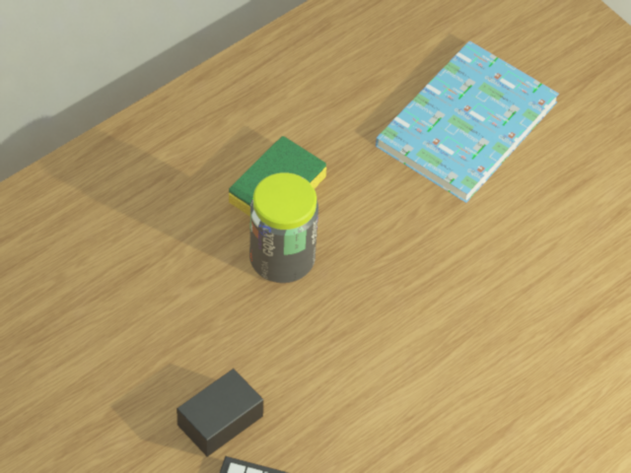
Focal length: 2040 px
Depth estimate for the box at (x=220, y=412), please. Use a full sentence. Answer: The distance between the lens and the box at (x=220, y=412) is 2.20 meters.
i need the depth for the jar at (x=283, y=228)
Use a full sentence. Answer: The camera sees the jar at (x=283, y=228) at a depth of 2.25 meters.
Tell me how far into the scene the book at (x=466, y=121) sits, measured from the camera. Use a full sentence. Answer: Measured from the camera, the book at (x=466, y=121) is 2.47 meters away.
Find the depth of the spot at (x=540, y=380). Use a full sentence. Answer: From the viewpoint of this photo, the spot at (x=540, y=380) is 2.28 meters away.
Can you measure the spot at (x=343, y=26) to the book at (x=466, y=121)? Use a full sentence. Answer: Measured point to point, the spot at (x=343, y=26) and the book at (x=466, y=121) are 0.22 meters apart.
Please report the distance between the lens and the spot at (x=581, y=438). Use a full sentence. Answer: The spot at (x=581, y=438) lies at roughly 2.24 meters from the camera.
